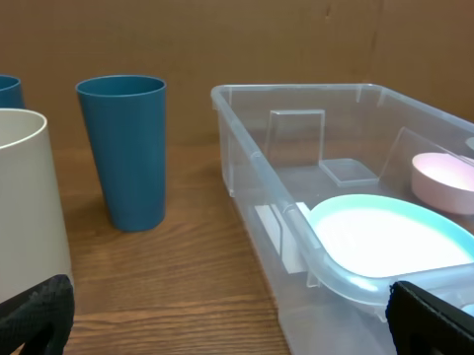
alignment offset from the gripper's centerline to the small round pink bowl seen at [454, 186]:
right by 0.254 m / down by 0.097 m
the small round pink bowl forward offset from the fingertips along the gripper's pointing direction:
0.252 m
